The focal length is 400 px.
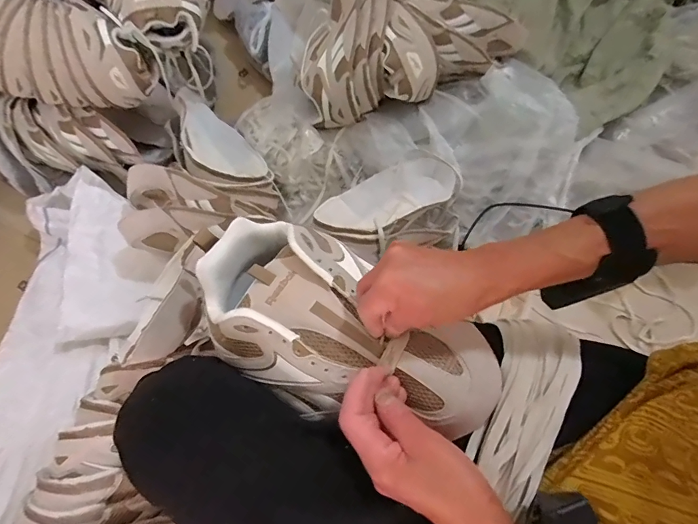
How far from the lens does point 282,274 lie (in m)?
0.345

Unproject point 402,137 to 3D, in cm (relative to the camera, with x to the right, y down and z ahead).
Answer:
(10.2, -23.9, 77.1)

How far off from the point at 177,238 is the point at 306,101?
1.216ft

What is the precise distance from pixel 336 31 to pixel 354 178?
26.1 cm

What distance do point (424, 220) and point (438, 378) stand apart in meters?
0.481

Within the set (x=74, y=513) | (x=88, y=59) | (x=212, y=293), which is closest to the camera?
(x=212, y=293)

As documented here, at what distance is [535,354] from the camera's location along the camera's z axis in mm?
336

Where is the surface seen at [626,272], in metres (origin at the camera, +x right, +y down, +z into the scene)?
(0.194, 0.007, 0.281)

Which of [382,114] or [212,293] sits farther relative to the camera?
[382,114]

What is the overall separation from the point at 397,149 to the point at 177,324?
0.539 meters

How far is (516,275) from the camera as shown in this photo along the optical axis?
0.911 feet

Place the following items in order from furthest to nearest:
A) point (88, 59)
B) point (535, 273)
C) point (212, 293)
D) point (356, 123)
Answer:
1. point (356, 123)
2. point (88, 59)
3. point (212, 293)
4. point (535, 273)

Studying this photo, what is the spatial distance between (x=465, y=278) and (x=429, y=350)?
76 millimetres

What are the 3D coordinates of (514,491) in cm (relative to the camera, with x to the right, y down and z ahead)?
(12.2, 16.8, 29.6)

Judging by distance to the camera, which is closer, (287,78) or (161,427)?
(161,427)

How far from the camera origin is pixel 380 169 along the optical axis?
78.4cm

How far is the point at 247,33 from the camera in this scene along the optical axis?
88.0 centimetres

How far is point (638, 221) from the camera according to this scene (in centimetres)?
26.5

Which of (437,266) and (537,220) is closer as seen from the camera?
(437,266)

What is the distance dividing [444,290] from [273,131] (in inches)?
24.14

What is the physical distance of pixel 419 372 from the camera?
314 millimetres

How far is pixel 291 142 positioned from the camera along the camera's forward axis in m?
0.783

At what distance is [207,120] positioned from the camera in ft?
2.614
